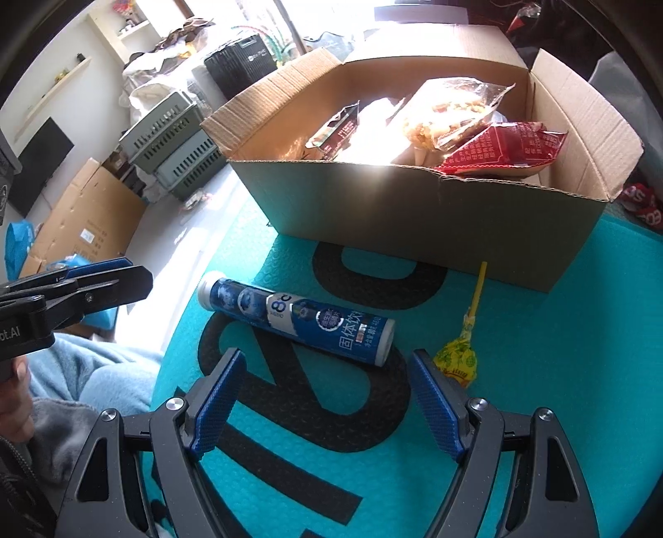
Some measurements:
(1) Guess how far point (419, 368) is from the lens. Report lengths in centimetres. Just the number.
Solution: 10.0
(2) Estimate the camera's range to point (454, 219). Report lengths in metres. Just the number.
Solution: 0.113
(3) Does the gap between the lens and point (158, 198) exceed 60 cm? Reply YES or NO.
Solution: YES
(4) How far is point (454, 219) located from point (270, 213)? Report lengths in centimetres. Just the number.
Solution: 14.1
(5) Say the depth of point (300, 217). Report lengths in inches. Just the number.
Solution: 7.2
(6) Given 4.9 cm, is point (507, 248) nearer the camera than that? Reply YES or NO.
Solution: NO
